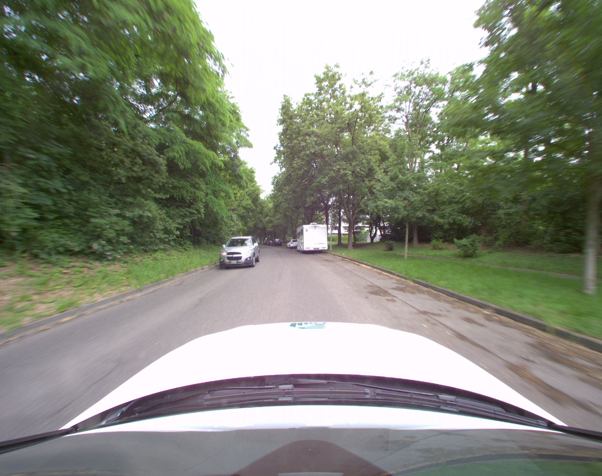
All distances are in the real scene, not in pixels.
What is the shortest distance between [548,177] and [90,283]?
1200 centimetres

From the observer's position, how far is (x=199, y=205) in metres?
13.5

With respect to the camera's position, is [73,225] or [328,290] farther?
[73,225]

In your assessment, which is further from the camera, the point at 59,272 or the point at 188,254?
the point at 188,254

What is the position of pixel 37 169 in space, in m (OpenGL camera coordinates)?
(-6.92, 1.72, -5.81)

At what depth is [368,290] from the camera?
6.61m

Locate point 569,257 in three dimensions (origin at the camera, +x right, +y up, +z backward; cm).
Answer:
(1288, -99, -1098)

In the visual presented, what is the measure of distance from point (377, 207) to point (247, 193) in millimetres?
26236

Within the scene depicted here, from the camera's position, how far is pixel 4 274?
514 cm

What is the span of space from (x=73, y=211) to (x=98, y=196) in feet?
2.88

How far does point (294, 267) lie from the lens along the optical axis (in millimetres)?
11784

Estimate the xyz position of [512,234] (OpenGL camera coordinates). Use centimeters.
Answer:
(1412, 12, -1535)

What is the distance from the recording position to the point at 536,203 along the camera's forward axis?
1198 cm

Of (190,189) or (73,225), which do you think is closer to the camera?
(73,225)

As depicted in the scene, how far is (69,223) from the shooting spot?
7129 mm

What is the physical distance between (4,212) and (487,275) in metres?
11.8

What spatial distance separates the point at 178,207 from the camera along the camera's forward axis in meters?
13.4

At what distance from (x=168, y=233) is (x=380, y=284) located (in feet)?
35.2

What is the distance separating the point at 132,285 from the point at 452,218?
2180 cm

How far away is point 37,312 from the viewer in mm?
4398

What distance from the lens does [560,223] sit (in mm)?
11830

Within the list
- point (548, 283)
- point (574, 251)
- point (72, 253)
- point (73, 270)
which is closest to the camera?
point (548, 283)

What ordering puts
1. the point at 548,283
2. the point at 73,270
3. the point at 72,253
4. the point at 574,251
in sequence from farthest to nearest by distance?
the point at 574,251 → the point at 72,253 → the point at 73,270 → the point at 548,283
